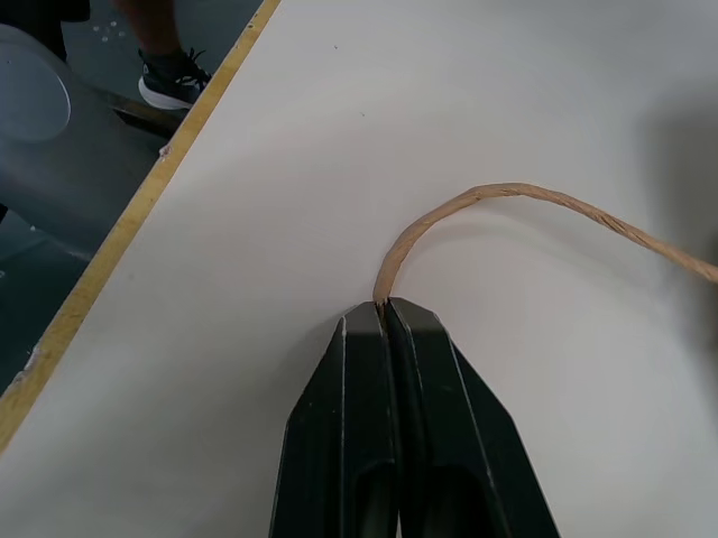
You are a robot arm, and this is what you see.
the spot at (x=352, y=165) distance from lens (centimetres) ... 11.6
more remote of the spot at (x=440, y=413) and the spot at (x=172, y=433) ... spot at (x=172, y=433)
the spot at (x=270, y=305) depth (from camera) (centimetres) ... 10.1
depth at the spot at (x=282, y=220) (centimetres) ... 10.8
farther from viewpoint the spot at (x=136, y=295) vs the spot at (x=240, y=43) ... spot at (x=240, y=43)
